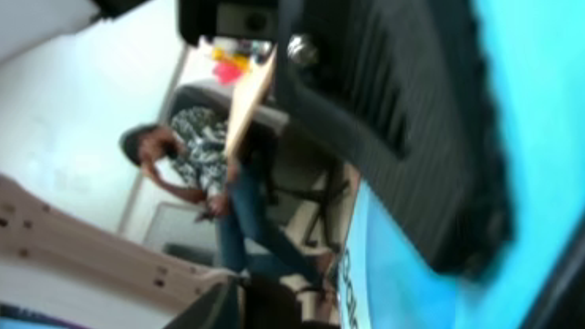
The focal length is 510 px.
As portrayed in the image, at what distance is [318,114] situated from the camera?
0.090m

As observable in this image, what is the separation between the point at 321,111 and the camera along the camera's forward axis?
88 millimetres

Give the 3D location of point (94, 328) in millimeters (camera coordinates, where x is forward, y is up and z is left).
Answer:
(378, -111, 134)

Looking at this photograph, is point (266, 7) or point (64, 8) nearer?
point (266, 7)

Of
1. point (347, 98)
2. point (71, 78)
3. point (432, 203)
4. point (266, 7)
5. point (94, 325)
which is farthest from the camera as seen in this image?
point (71, 78)

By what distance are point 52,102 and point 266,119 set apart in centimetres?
109.0

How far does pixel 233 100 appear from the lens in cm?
245.9

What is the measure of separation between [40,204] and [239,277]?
0.152m

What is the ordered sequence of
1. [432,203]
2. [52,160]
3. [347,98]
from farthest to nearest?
[52,160] > [347,98] > [432,203]

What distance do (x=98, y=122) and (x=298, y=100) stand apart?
2.806 meters

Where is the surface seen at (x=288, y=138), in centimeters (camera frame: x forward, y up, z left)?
(243.2, 12.7, 1.1)

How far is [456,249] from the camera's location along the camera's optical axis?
58 millimetres

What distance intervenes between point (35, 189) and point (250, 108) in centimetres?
153.0

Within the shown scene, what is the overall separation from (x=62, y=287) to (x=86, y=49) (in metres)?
2.362

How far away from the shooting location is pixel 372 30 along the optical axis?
0.236ft

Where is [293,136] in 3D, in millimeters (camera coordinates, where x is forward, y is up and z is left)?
(2432, 134, -11)

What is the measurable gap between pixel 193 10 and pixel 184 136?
2.489 meters

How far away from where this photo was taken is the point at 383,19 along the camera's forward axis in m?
0.067

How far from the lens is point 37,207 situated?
13.49 inches

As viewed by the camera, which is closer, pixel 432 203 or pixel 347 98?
pixel 432 203

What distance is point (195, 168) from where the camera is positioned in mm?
2614

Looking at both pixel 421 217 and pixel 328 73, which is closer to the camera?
pixel 421 217

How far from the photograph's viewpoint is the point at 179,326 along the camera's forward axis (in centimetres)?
7.8
